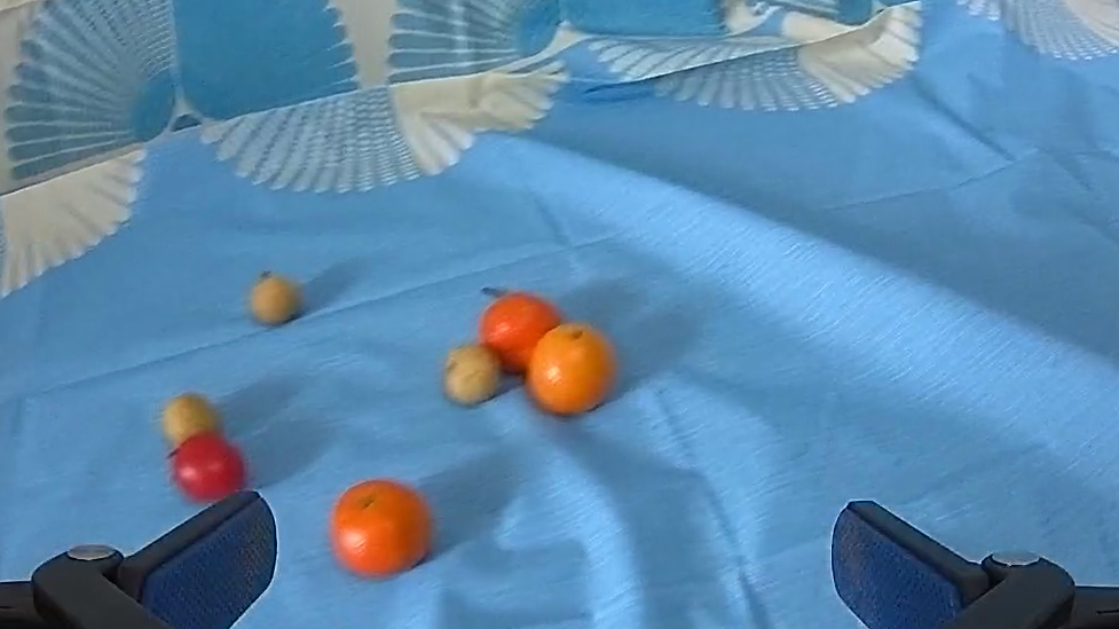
Input: When the orange fruit at pixel (383, 518) and the red fruit at pixel (205, 466) are slid together sideways, which edge of the red fruit at pixel (205, 466) makes contact, left or right?
Output: Right
Input: Sweeping your gaze from the left side of the picture, which of the orange fruit at pixel (383, 518) or the red fruit at pixel (205, 466) would you notice later?
Output: The orange fruit
